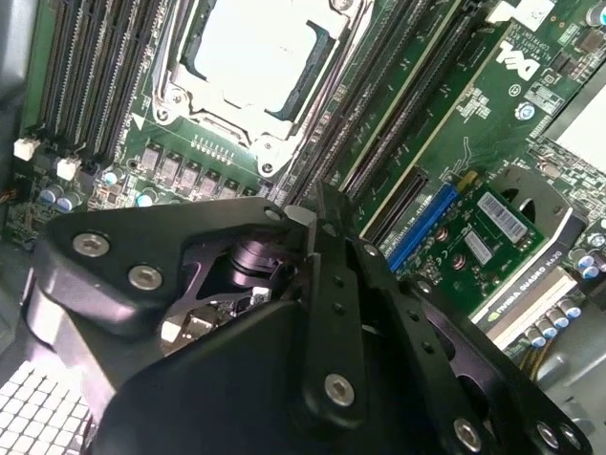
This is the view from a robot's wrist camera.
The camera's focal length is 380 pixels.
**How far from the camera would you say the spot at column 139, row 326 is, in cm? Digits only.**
6.9

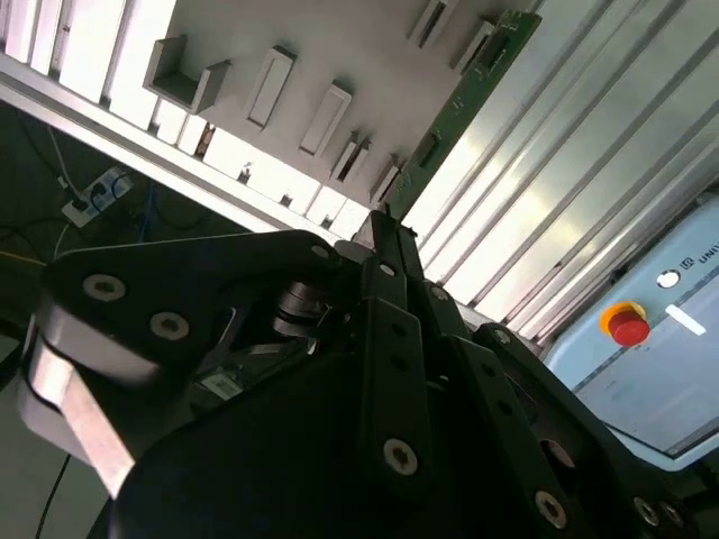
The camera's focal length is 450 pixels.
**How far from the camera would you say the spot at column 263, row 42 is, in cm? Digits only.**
31.1

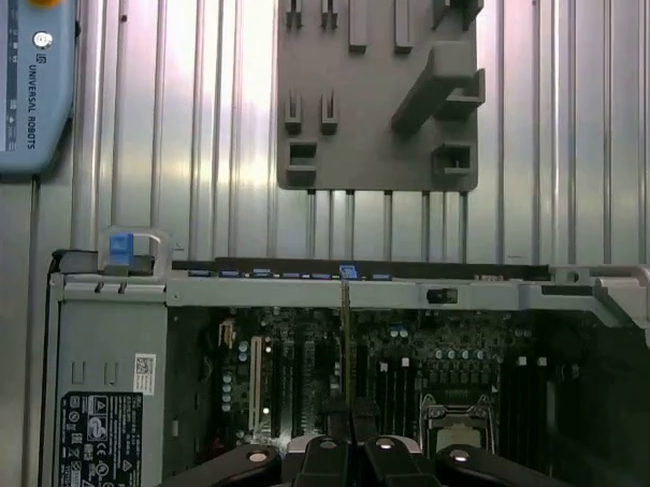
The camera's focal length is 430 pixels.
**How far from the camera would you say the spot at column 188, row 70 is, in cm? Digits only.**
43.8

